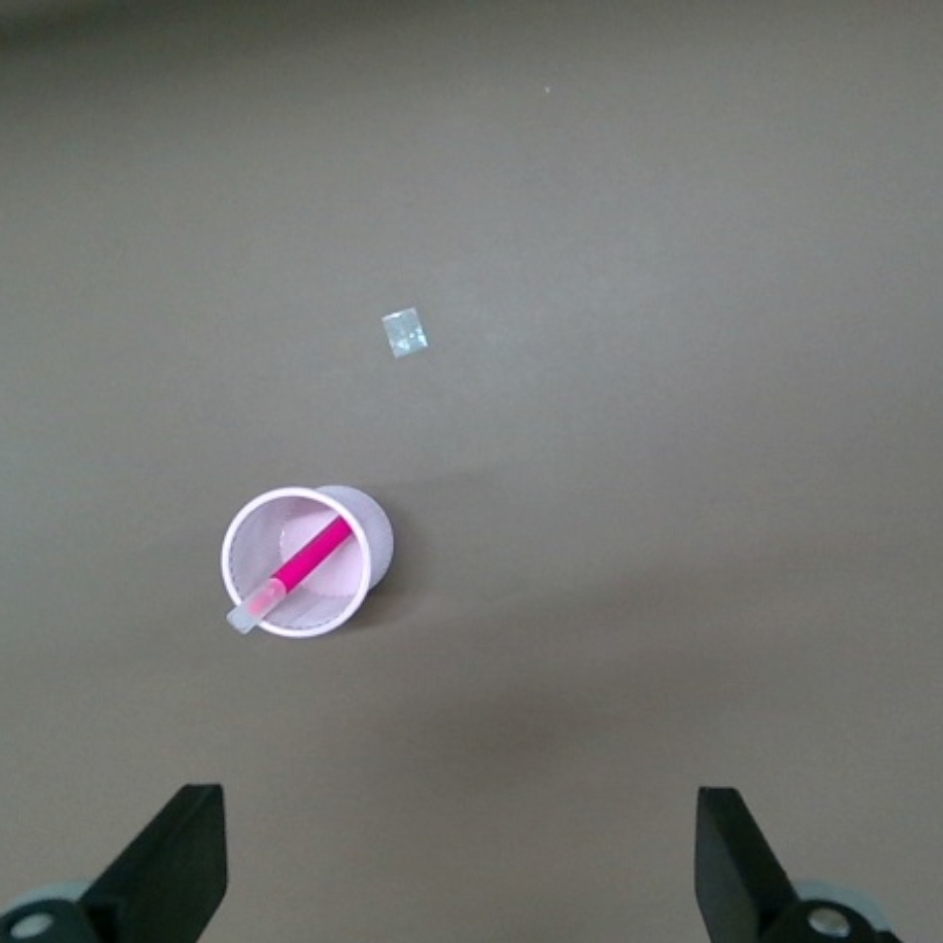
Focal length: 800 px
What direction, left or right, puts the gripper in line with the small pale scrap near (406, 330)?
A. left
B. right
A
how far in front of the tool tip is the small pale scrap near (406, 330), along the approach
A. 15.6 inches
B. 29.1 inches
A
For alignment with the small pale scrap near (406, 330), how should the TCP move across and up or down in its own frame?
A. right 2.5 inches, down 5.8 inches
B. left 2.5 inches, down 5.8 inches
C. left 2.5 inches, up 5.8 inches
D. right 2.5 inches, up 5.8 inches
C
